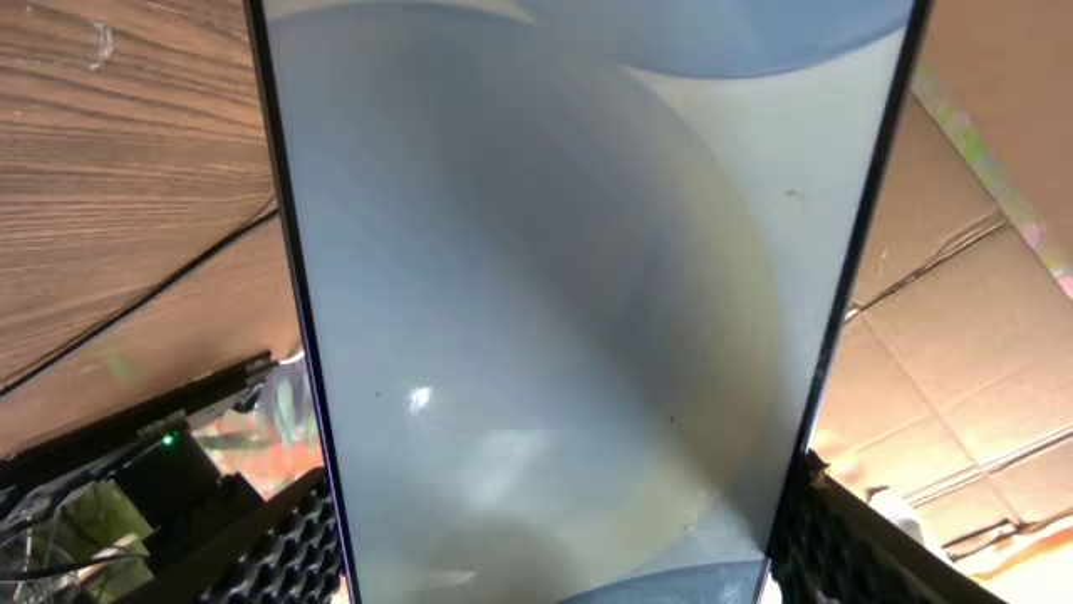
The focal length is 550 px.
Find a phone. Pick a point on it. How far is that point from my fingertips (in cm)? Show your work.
Where the fingertips would meet: at (532, 495), depth ≈ 9.5 cm
Phone: at (579, 173), depth ≈ 6.9 cm
Forward = object depth − fingertip depth = 6.9 − 9.5 = -2.6 cm
Right of the fingertips ≈ 0.6 cm
Down from the fingertips ≈ -5.0 cm
Distance = √(forward² + right² + down²) = √((-2.6)² + 0.6² + (-5.0)²) = 5.7 cm
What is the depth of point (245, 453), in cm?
113.8
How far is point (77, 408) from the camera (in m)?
0.365
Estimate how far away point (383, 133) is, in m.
0.066
